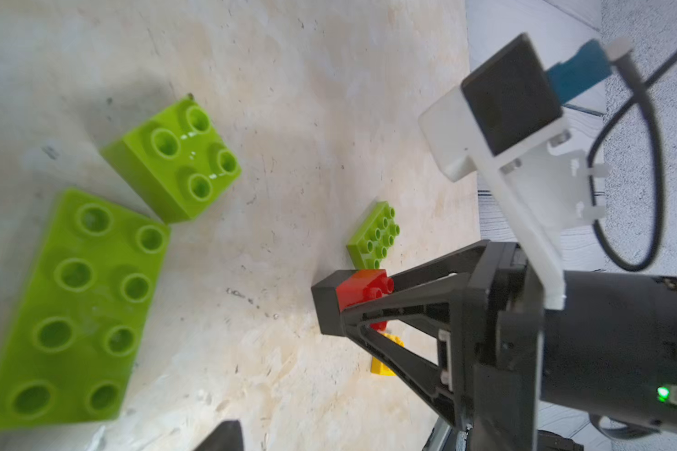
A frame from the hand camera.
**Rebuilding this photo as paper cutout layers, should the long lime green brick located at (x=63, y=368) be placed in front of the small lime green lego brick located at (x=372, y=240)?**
yes

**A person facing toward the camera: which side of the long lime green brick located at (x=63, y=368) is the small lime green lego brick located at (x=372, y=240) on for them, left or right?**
left

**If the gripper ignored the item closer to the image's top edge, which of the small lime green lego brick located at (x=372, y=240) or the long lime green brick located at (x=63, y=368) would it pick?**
the long lime green brick

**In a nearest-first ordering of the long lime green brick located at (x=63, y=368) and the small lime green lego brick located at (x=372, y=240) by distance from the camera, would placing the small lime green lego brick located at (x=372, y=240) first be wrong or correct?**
wrong

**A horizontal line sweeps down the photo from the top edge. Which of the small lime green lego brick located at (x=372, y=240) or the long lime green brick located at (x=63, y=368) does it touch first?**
the small lime green lego brick

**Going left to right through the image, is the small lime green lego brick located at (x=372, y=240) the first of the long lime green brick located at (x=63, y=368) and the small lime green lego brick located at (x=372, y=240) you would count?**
no

